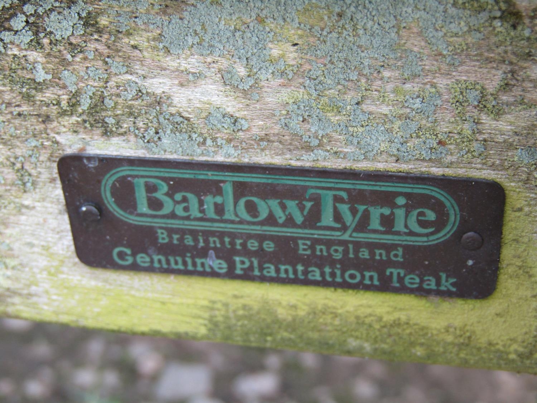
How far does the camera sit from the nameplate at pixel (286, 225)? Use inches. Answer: About 4.5 in
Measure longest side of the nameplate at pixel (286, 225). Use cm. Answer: About 6.4 cm
